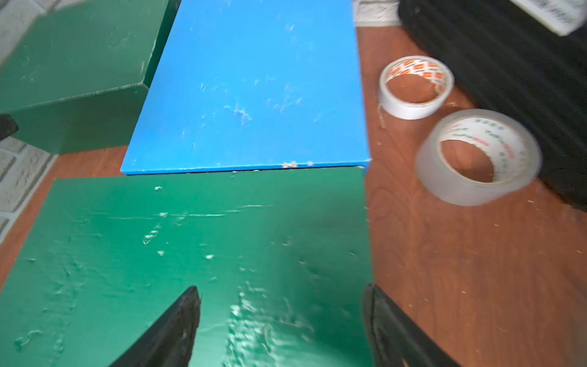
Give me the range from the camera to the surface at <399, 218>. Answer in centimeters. approximately 25.5 cm
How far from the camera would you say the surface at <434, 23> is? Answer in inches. approximately 11.9 in
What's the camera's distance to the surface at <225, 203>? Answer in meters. approximately 0.182 m
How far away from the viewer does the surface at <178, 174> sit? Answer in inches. approximately 8.1 in
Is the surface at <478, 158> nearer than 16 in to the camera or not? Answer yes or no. yes
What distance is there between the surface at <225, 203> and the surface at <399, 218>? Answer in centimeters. approximately 20.9 cm
